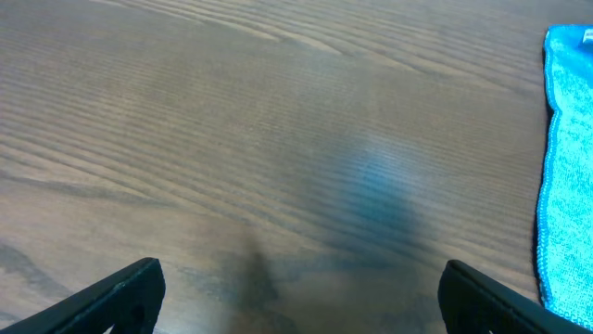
Measure the gap from the fingertips to the cloth near (565, 205).
(A) 0.223 m
(B) 0.104 m
Answer:
(A) 0.223 m
